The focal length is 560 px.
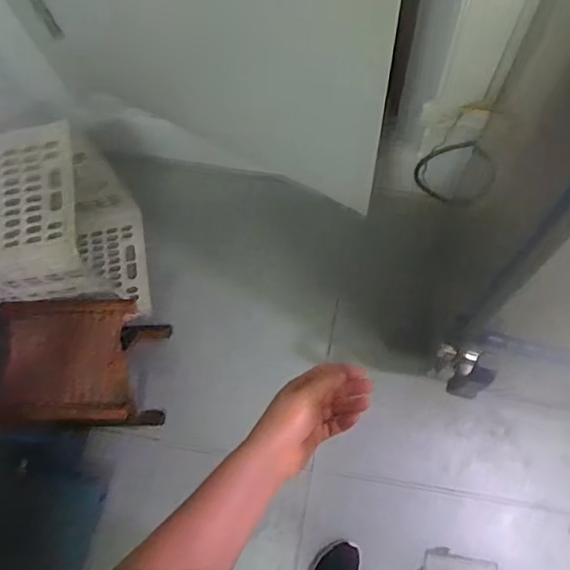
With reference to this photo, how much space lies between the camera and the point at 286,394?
0.535 meters

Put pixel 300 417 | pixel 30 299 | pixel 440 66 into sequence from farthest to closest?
pixel 30 299
pixel 440 66
pixel 300 417

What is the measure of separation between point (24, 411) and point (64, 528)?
0.347 metres

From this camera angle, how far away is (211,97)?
5.792 feet

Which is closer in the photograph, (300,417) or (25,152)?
(300,417)

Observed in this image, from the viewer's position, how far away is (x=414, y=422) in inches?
54.50

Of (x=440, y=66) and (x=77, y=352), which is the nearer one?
(x=440, y=66)

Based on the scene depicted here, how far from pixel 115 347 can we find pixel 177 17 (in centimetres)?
98.0

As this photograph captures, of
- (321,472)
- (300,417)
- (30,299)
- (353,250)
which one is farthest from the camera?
(353,250)

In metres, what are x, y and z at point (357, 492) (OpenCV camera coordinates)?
(0.178, 0.504, 1.365)

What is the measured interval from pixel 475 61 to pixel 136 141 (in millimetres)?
997

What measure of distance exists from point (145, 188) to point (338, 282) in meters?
0.615

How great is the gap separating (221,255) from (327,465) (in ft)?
2.034

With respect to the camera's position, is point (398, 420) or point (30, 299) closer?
point (30, 299)

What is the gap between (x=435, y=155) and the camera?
4.445ft

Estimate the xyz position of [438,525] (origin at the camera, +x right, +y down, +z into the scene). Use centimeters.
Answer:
(37.2, 58.1, 134.9)

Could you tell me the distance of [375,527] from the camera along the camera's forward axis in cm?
134.9

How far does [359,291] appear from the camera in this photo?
1517mm

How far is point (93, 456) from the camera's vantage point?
4.599ft

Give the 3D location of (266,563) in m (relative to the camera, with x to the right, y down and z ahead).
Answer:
(-0.039, 0.638, 1.307)

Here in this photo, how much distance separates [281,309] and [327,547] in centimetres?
60.1

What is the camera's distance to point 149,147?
1.681 metres

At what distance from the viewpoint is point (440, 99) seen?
46.28 inches
